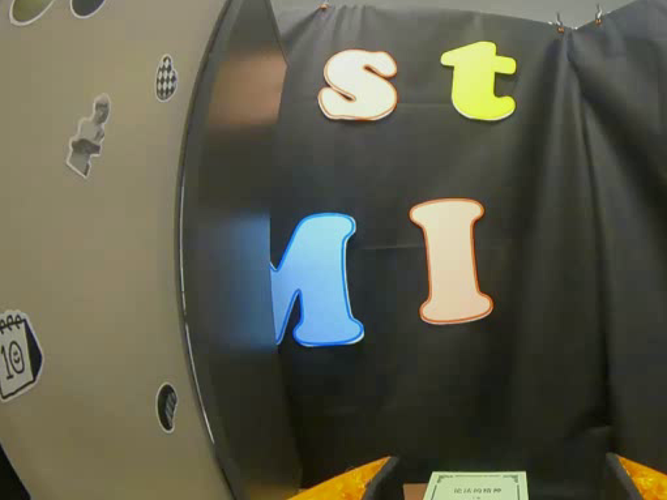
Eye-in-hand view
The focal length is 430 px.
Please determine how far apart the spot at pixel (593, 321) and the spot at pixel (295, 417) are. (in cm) Roughly 70.7cm
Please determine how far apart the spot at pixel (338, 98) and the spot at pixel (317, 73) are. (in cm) Roughly 10.8cm
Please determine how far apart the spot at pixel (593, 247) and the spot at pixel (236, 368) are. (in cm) Roughly 74.9cm
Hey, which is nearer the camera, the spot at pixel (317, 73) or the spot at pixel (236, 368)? The spot at pixel (236, 368)
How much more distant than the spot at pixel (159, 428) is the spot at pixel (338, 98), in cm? Roughly 65.8cm
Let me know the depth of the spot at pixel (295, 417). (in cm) Roughly 87.0cm
